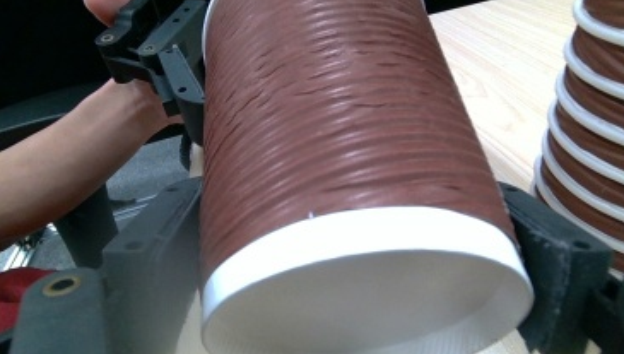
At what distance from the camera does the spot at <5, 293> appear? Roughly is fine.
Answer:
The camera's distance to the spot at <5, 293> comes out to 27 centimeters.
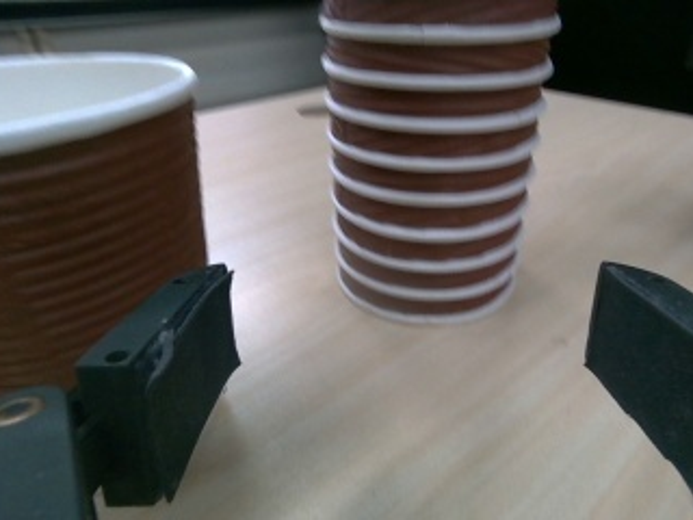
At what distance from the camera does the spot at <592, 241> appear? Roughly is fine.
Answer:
The camera's distance to the spot at <592, 241> comes out to 25 centimeters.
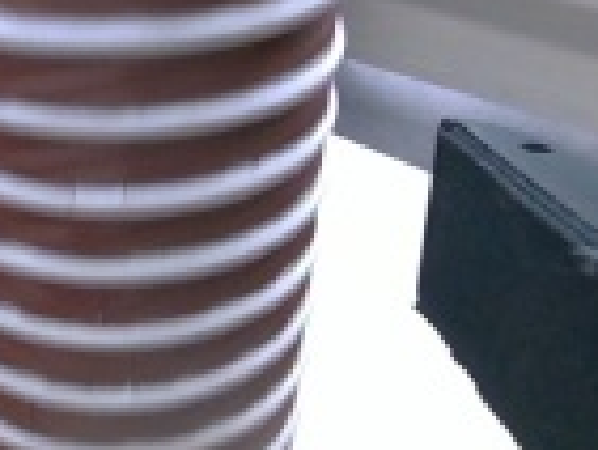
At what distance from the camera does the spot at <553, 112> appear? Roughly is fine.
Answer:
The camera's distance to the spot at <553, 112> comes out to 163 centimeters.
